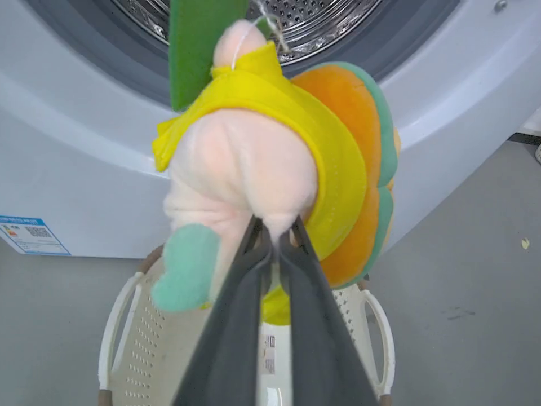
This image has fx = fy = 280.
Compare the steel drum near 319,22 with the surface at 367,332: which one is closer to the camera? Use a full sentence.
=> Comparing the steel drum near 319,22 and the surface at 367,332, the smaller distance from the camera belongs to the steel drum near 319,22.
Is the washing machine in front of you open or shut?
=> Open
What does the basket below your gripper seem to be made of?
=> Plastic
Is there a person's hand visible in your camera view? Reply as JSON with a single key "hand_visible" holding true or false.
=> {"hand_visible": false}
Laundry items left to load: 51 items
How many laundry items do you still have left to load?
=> 51 items
